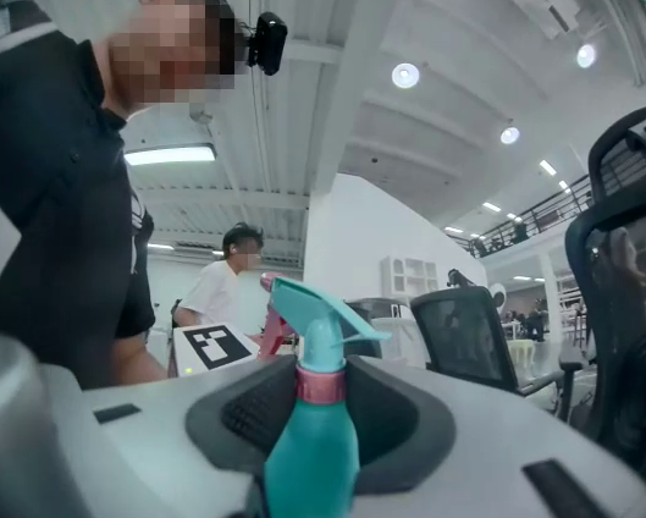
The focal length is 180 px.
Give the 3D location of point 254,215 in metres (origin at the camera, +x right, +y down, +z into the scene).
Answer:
(-1.271, -0.815, 3.277)

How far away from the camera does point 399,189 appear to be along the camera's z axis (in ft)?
16.64

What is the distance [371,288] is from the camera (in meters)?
2.75

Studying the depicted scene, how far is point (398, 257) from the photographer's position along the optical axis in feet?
9.80

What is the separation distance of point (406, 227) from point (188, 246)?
17.060ft

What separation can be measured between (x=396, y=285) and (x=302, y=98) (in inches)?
103.55

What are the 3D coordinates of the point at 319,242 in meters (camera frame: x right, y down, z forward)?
(-0.040, -0.184, 2.041)

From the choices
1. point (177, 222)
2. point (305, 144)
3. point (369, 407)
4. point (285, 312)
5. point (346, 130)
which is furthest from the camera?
point (177, 222)

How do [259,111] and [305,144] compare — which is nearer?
[259,111]

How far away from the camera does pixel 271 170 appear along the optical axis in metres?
2.21

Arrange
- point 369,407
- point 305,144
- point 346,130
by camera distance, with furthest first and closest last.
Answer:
point 305,144
point 346,130
point 369,407

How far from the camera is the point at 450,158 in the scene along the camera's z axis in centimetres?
394.2

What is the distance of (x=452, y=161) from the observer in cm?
402.7

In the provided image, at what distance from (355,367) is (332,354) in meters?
0.01

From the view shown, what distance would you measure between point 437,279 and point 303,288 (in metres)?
3.57

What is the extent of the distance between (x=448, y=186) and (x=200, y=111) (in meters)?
6.28

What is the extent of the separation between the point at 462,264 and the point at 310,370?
4238 millimetres

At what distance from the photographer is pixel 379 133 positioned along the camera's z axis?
3.60 m

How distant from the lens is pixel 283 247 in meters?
4.32

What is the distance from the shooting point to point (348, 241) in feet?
9.42

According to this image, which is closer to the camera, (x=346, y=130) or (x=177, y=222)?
(x=346, y=130)

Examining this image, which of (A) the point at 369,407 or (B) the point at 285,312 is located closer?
(A) the point at 369,407

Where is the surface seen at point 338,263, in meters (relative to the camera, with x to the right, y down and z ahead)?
(0.235, 0.062, 2.707)
